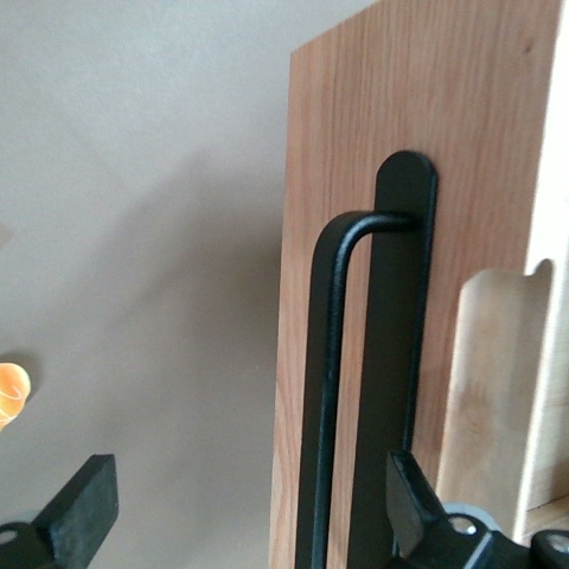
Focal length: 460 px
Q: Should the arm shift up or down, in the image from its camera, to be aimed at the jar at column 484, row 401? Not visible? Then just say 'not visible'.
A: not visible
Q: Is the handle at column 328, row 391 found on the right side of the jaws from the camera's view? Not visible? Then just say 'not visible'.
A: Yes
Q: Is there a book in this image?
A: No
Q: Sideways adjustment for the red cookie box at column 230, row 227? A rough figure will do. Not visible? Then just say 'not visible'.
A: not visible
